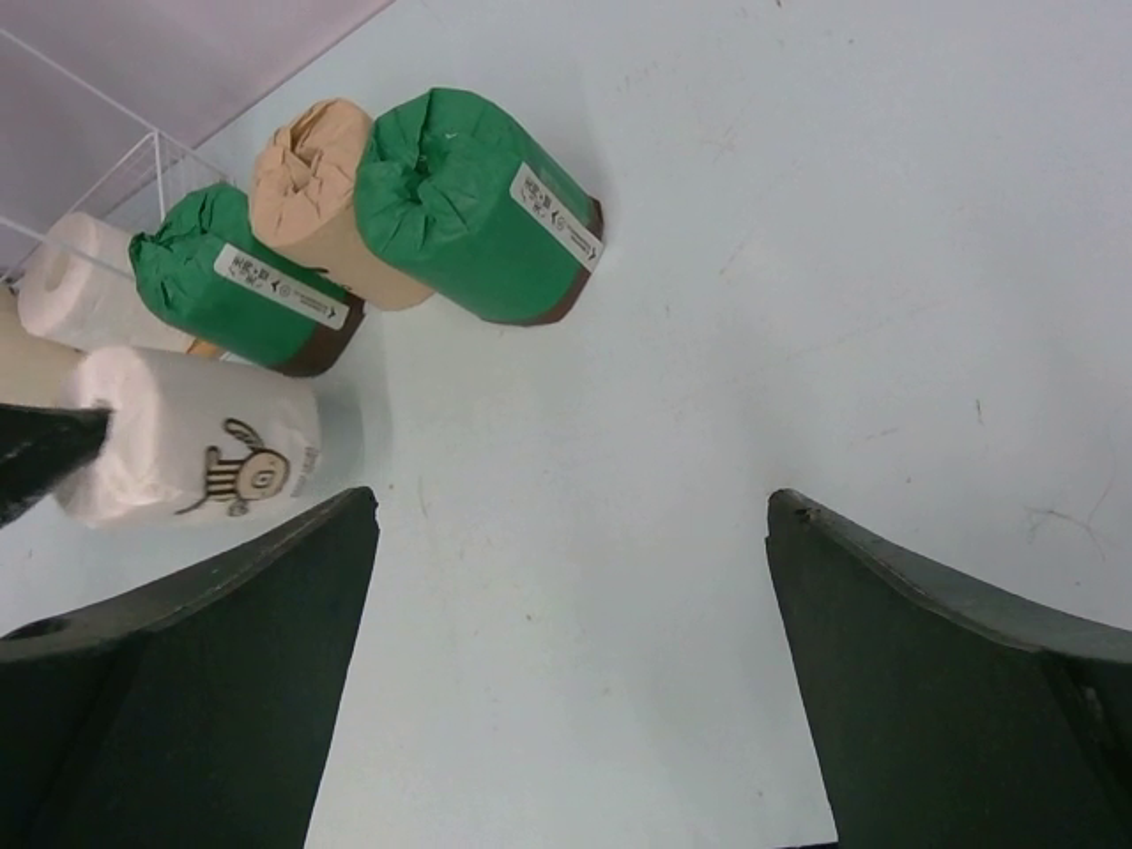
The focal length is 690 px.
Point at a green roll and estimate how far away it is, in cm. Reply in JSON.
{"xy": [466, 204], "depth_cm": 35.6}
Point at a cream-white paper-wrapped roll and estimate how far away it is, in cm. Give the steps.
Location: (214, 441)
Opposite edges: (184, 522), (196, 357)
Span in pixels = sqrt((196 - 184)^2 + (522 - 357)^2) = 165 px
True span ≈ 9.2 cm
Distance from the camera = focal length * true span / span in pixels = 690 * 9.2 / 165 = 38.5 cm
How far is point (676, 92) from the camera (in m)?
0.45
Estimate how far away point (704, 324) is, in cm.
40.1
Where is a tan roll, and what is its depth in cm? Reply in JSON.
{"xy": [38, 367], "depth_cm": 59.6}
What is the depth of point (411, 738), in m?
0.43
